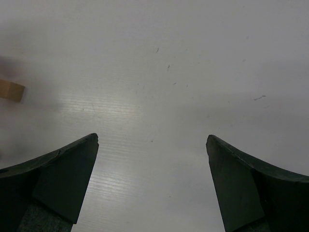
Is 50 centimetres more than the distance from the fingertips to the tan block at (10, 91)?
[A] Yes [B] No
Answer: A
